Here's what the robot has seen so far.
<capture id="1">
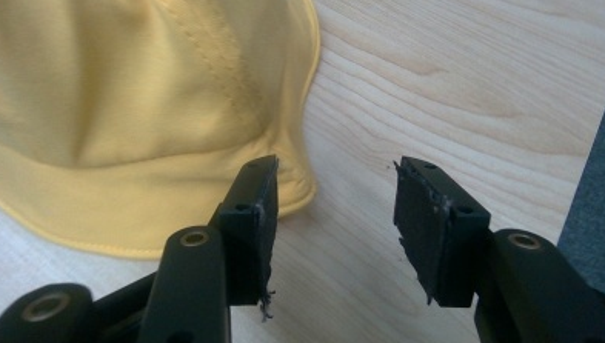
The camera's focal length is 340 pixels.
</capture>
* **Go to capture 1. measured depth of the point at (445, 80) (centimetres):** 20
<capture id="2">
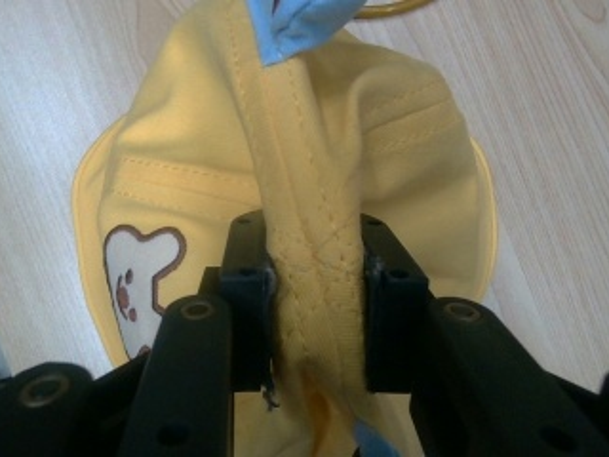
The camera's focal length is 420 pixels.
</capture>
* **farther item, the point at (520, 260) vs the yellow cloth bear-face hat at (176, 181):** point at (520, 260)
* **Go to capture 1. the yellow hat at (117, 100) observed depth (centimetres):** 11
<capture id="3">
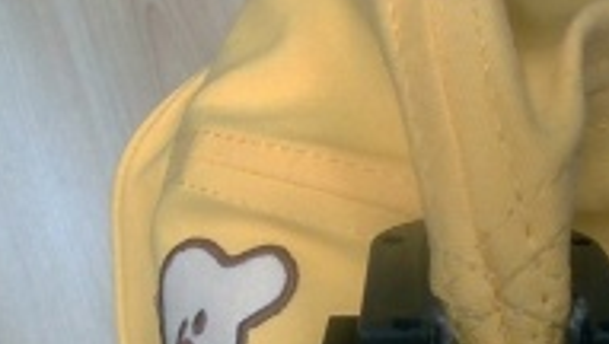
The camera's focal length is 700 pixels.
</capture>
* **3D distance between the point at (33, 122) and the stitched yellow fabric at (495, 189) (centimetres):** 34
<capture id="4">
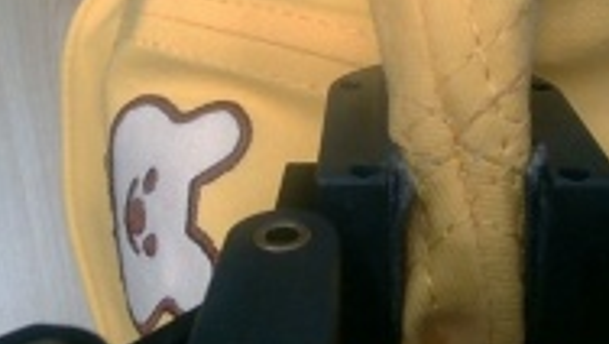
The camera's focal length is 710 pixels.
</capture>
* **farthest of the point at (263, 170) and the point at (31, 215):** point at (31, 215)
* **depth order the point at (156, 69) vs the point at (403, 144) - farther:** point at (156, 69)
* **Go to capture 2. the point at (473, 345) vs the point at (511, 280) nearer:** point at (473, 345)
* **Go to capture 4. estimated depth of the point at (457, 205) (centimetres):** 9
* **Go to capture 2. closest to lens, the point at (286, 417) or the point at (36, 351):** point at (286, 417)
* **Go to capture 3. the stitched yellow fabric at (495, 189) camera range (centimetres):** 9
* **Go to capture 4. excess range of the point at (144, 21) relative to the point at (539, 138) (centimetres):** 4
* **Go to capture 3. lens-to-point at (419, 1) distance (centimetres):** 9
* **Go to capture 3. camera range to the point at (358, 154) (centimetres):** 13
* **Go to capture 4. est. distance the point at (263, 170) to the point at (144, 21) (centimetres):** 4
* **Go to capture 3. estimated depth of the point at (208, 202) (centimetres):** 14
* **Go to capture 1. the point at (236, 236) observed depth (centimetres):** 7
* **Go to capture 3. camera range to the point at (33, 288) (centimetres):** 35
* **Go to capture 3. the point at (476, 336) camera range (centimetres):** 8
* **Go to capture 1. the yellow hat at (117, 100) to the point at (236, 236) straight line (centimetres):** 7
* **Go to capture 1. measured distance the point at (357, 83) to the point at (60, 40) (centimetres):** 15
